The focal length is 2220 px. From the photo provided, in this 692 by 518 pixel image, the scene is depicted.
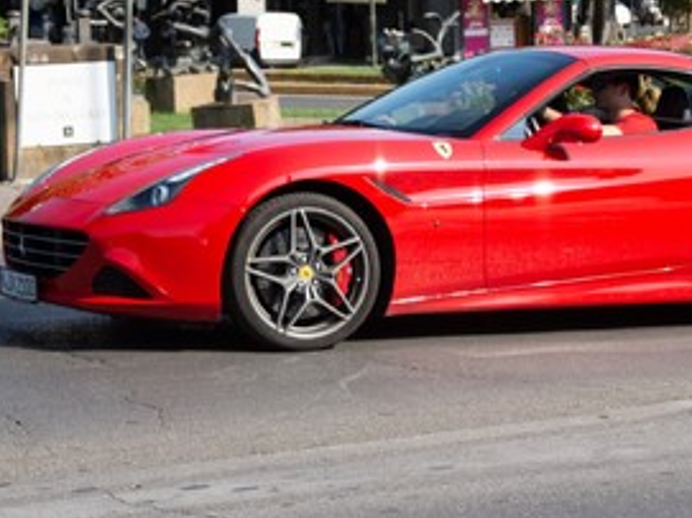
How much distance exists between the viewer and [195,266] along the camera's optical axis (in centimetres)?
938

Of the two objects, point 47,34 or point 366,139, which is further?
point 47,34

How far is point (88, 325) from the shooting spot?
1048cm

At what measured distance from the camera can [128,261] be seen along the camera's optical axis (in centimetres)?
936

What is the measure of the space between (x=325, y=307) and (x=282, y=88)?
39.4 metres

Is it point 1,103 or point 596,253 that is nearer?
point 596,253

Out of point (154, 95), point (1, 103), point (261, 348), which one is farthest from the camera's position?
point (154, 95)

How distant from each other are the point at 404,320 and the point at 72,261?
1.92 m

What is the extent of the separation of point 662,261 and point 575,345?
0.62m

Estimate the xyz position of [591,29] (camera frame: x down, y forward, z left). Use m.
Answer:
(-7.10, 68.37, -7.58)

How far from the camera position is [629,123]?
413 inches

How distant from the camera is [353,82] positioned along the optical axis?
49.4m

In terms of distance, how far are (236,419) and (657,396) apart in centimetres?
168

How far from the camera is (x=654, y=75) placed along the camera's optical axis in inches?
420

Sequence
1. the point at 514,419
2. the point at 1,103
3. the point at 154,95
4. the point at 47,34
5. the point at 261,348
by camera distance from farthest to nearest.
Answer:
1. the point at 47,34
2. the point at 154,95
3. the point at 1,103
4. the point at 261,348
5. the point at 514,419

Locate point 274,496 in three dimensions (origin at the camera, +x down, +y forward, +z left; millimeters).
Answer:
(731, 6906, 219)

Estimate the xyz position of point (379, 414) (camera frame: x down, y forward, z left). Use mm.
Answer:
(574, 8242, -123)

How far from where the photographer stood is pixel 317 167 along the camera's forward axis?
956cm

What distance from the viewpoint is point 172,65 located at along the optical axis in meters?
35.4

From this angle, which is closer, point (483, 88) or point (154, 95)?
point (483, 88)

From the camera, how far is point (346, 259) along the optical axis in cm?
964

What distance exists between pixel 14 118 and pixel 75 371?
9503 millimetres

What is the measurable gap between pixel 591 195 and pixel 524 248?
1.34ft
